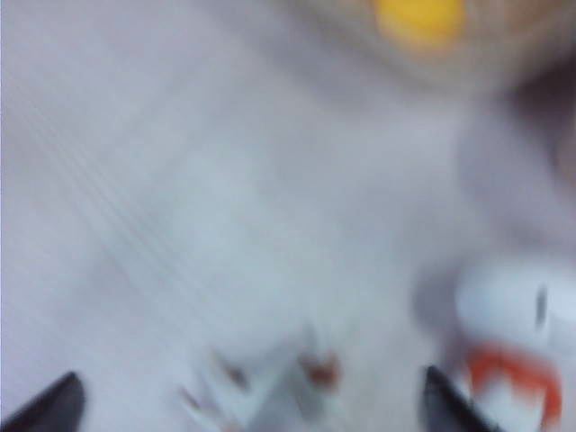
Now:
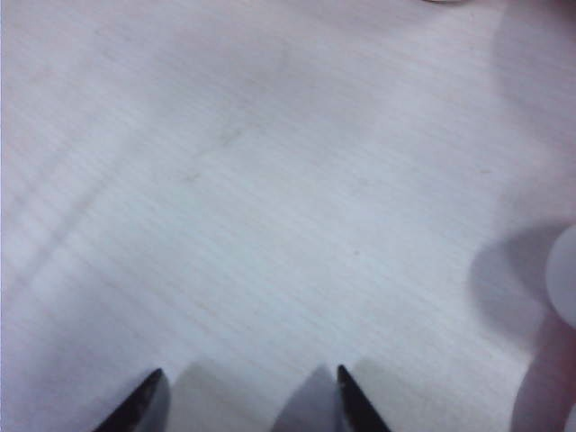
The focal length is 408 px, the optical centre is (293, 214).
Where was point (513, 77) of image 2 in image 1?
[457, 157]
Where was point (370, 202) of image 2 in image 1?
[346, 238]
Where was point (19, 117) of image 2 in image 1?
[116, 156]
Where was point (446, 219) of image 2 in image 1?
[395, 253]
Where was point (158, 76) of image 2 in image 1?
[211, 134]
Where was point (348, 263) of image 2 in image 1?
[327, 277]
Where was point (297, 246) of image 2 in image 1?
[295, 262]
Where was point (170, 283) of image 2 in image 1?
[211, 279]
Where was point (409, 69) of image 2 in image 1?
[385, 144]
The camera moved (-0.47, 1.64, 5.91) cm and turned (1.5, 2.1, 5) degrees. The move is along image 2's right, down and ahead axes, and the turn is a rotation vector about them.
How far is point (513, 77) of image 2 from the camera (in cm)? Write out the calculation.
In image 1: (457, 157)
Lens distortion: small
Without the rotation = (457, 157) rotated by (-1.5, -2.1, -5) degrees = (434, 155)
Shift in x = 434 - 513 = -79 px
Pixels from centre = 434 - 293 = 141 px
Depth = (focal length · move right - pixels from centre · move ahead) / shift = (408 · (-0.47) - 141 · 5.91) / (-79) = (-191.76 - 833.31) / (-79) = -1025.07 / (-79) = 13.0 cm
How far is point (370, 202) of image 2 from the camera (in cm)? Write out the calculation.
In image 1: (346, 238)
Lens distortion: small
Without the rotation = (346, 238) rotated by (-1.5, -2.1, -5) degrees = (333, 245)
Shift in y = 245 - 202 = 43 px
Pixels from centre = 245 - 214 = 31 px
Depth = (focal length · move down - pixels from centre · move ahead) / shift = (408 · 1.64 - 31 · 5.91) / 43 = (669.12 - 183.21) / 43 = 485.91 / 43 = 11.3 cm
